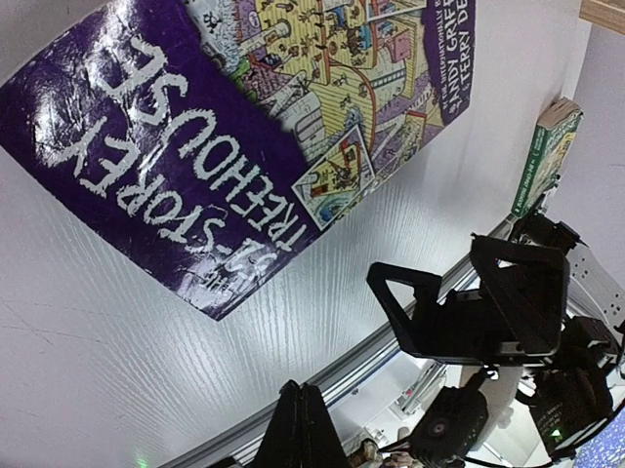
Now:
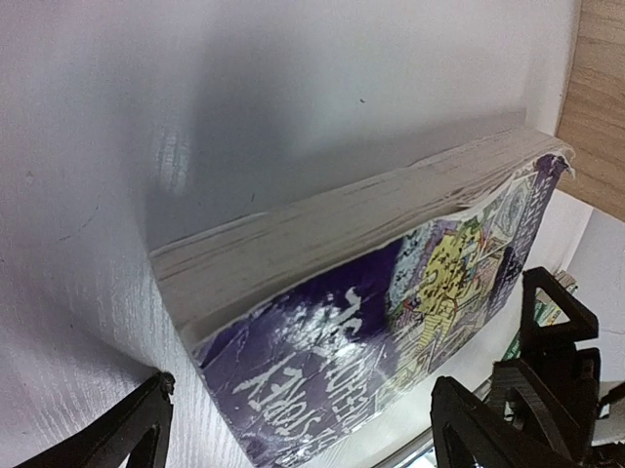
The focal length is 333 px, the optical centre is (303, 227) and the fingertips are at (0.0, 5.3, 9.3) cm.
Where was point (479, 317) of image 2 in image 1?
[426, 108]
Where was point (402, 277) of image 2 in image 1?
[218, 23]
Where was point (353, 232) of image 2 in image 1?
out of view
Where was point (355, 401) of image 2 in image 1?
[265, 200]
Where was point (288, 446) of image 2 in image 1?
[201, 261]
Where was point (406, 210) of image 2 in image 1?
out of view
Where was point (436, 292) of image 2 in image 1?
[305, 51]
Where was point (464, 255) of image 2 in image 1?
[331, 7]
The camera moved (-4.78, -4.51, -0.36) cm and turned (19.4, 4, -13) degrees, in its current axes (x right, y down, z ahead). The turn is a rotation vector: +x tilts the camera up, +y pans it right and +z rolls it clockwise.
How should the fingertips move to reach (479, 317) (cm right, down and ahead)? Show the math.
Match in image 1: (426, 108)
Lens distortion: too large to triangulate
Depth ≈ 17.4 cm
Right of the camera ≈ 10.4 cm
Down from the camera ≈ 5.3 cm
Offset = (right, down, depth) − fingertips = (10.4, 5.3, 17.4) − (0.0, 5.3, 9.3) = (10.4, 0.0, 8.1) cm
Would closing now pinch that exact spot? no
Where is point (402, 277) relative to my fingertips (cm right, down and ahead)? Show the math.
Match in image 1: (218, 23)
Lens distortion: large, but it has little effect on this depth
With the camera's turn undone = (218, 23) rotated by (-19.4, -4, 13) degrees = (237, 139)
Shift in x = 237 − 402 = -165 px
Pixels from centre = 237 − 303 = -66 px
Depth = (focal length × move right − pixels from centre × move ahead) ÷ shift = (333 × (-4.78) − (-66) × (-0.36)) ÷ (-165) = (-1591.74 − 23.76) ÷ (-165) = -1615.5 ÷ (-165) = 9.8 cm
Right of the camera = (x − centre x) × depth ÷ focal length = (402 − 303) × 9.8 ÷ 333 = 2.9 cm
Down from the camera = (y − centre y) × depth ÷ focal length = (277 − 227) × 9.8 ÷ 333 = 1.5 cm
Offset = (right, down, depth) − fingertips = (2.9, 1.5, 9.8) − (0.0, 5.3, 9.3) = (2.9, -3.8, 0.5) cm
Would closing now pinch that exact spot? no
